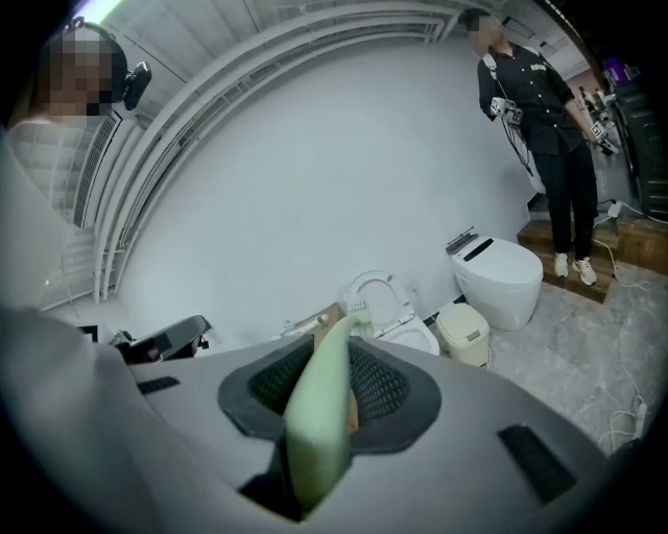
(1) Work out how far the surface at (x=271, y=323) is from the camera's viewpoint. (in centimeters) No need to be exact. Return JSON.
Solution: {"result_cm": 128}
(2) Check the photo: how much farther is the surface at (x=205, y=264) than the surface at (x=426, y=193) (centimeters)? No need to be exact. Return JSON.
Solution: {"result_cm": 18}
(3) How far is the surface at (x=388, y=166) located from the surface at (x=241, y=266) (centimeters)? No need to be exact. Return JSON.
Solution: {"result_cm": 140}
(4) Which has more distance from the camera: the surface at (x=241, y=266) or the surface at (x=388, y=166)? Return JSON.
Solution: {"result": "surface at (x=241, y=266)"}
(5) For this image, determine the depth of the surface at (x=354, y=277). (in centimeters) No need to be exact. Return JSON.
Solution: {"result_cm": 118}
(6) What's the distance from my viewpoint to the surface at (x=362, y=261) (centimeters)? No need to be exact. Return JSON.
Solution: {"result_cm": 115}
